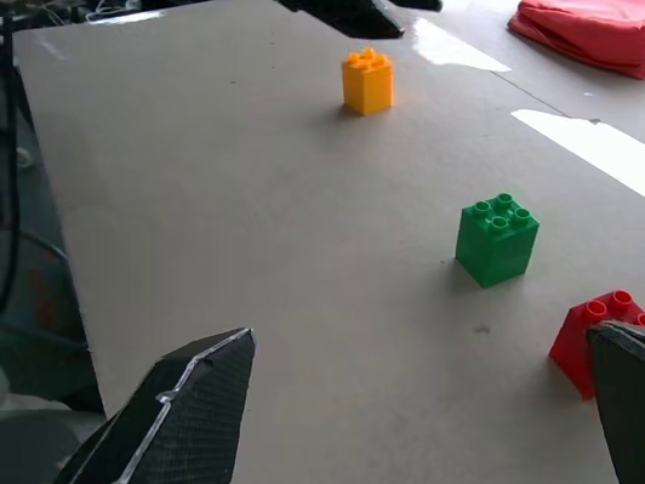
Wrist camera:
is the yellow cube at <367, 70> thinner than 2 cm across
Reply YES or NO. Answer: NO
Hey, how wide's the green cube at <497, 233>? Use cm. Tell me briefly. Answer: It measures about 5.1 cm.
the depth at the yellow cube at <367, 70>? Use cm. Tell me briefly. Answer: Its depth is about 37.7 cm.
